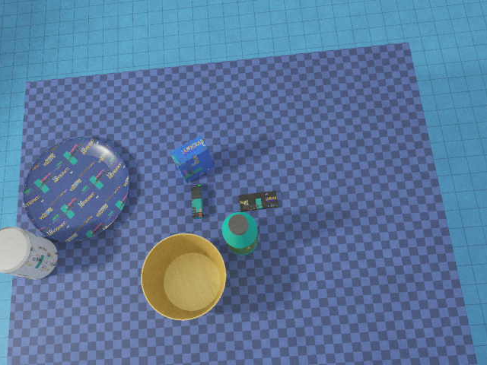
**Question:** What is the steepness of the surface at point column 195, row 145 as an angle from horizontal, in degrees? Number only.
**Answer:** 0

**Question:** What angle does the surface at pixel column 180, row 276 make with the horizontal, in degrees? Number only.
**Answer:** 0

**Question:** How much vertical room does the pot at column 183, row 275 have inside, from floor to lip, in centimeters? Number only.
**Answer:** 9

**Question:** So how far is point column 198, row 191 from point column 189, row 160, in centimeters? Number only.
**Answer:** 8

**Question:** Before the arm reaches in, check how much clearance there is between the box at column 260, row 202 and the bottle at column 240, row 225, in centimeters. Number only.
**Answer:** 2

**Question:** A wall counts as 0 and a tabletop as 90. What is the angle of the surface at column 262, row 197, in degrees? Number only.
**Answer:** 90

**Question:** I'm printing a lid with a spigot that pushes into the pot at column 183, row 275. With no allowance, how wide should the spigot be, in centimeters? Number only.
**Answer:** 13

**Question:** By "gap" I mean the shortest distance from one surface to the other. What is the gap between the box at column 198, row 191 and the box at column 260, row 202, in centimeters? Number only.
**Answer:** 7

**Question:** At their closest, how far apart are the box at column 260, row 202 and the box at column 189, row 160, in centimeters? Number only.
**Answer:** 7

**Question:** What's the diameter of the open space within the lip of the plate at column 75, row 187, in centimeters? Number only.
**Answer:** 20

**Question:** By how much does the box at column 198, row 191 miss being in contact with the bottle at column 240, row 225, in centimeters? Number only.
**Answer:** 5

